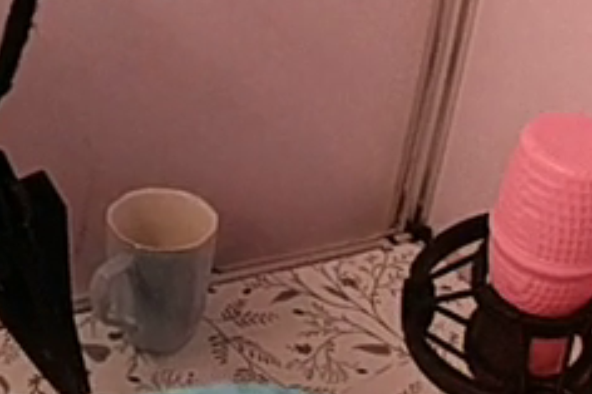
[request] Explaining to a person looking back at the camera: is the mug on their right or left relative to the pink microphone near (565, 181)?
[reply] right
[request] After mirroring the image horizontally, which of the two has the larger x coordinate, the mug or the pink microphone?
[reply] the mug
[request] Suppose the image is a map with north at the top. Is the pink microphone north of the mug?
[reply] yes
